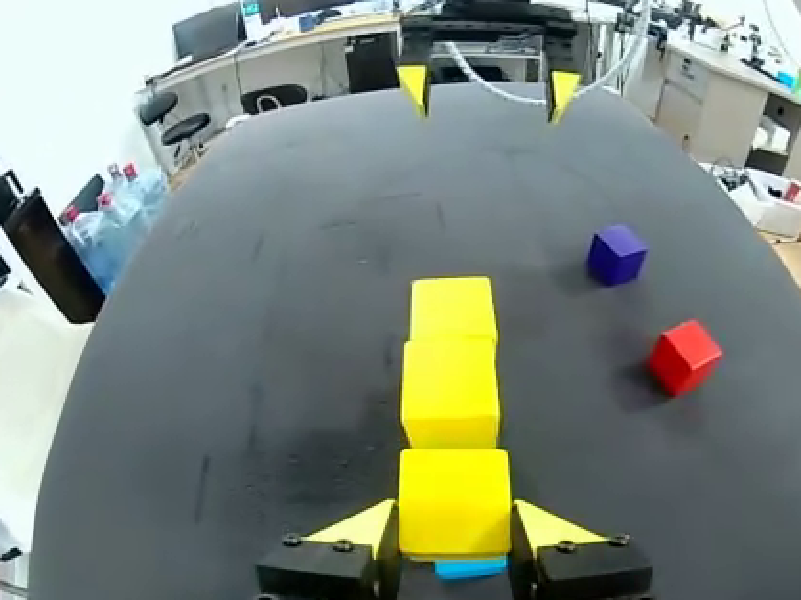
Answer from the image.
Input: If the red cube @ (685, 359) stays put, which way does the near-end bright yellow cube @ (449, 307) go to reach it, right or left?
Output: right
Input: To land on the red cube @ (685, 359), should the purple cube @ (616, 257) move up or down on screen?
Output: down
Input: Suppose the near-end bright yellow cube @ (449, 307) doesn't move. Would the purple cube @ (616, 257) have to travel farther from the camera or closer to the camera to reach it?
Output: closer
Input: In the photo, does the near-end bright yellow cube @ (449, 307) lie right or left of the purple cube @ (616, 257)?
Output: left
Input: Considering only width, is the near-end bright yellow cube @ (449, 307) too wide to pass between fingers opened to 0.6 inches? Return a boolean.
Output: true
